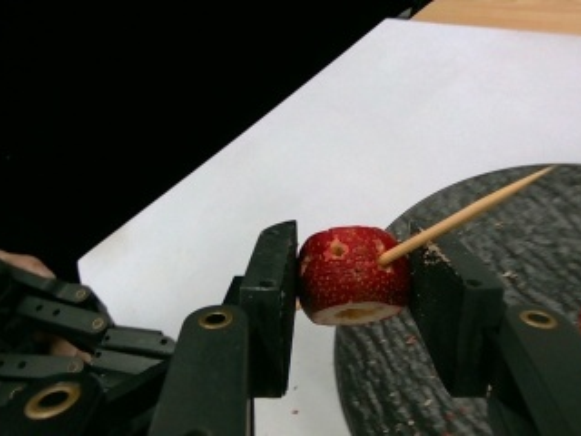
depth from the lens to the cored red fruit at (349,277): 0.090 meters
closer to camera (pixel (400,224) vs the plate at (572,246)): the plate at (572,246)
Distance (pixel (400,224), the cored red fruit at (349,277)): 0.179 meters
